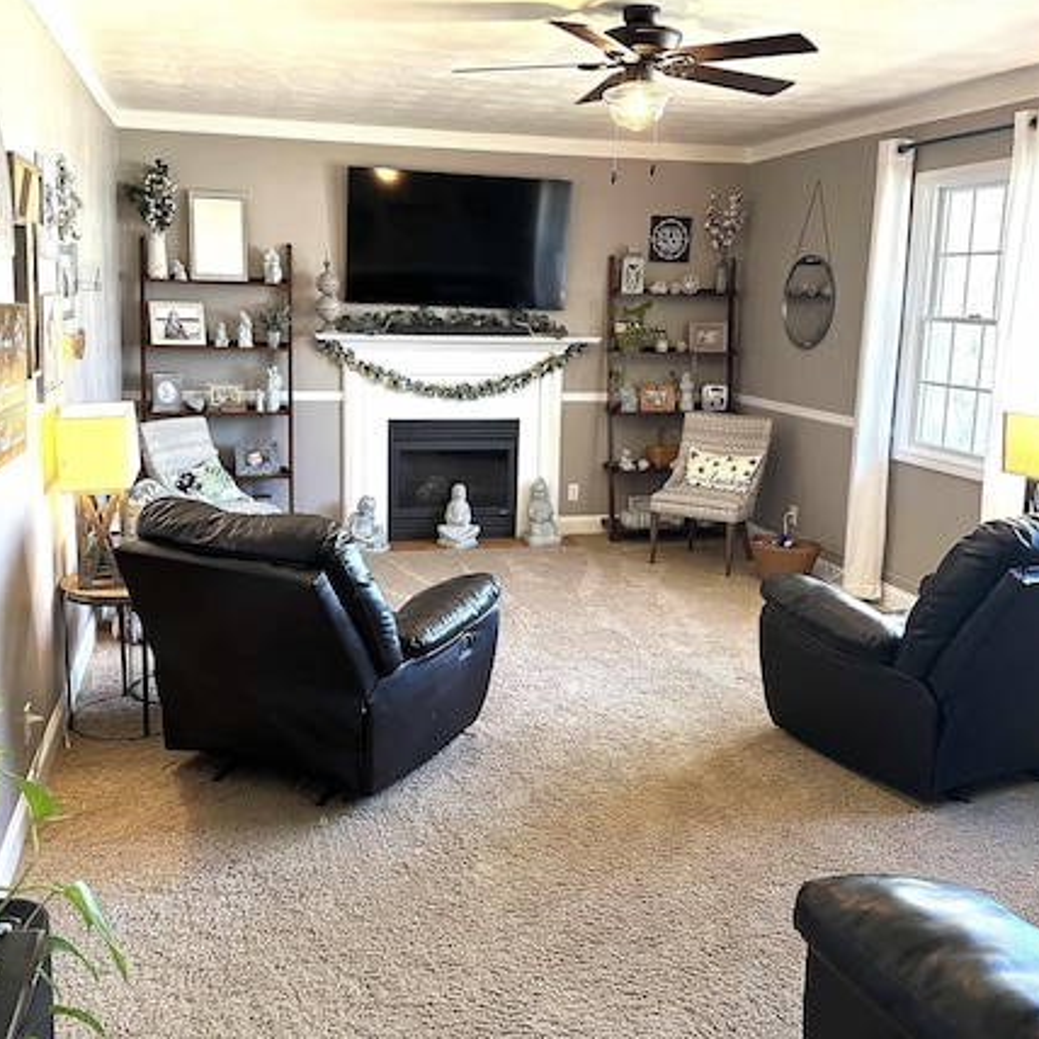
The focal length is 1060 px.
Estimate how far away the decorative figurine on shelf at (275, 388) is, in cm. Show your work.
Edge pixels: (275, 364), (277, 411)
True span ≈ 28.6 cm
Span in pixels = √((277 − 275)² + (411 − 364)²) = 47 px
Depth = focal length × true span ÷ span in pixels = 1060 × 28.6 ÷ 47 = 645.0 cm
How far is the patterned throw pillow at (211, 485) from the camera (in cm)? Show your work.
Edge pixels: (173, 479), (251, 500)
True span ≈ 41.4 cm
Span in pixels = √((251 − 173)² + (500 − 479)²) = 81 px
Depth = focal length × true span ÷ span in pixels = 1060 × 41.4 ÷ 81 = 541.8 cm
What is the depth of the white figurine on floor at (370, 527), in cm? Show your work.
Edge pixels: (363, 495), (383, 552)
True span ≈ 37.5 cm
Span in pixels = √((383 − 363)² + (552 − 495)²) = 60 px
Depth = focal length × true span ÷ span in pixels = 1060 × 37.5 ÷ 60 = 662.5 cm
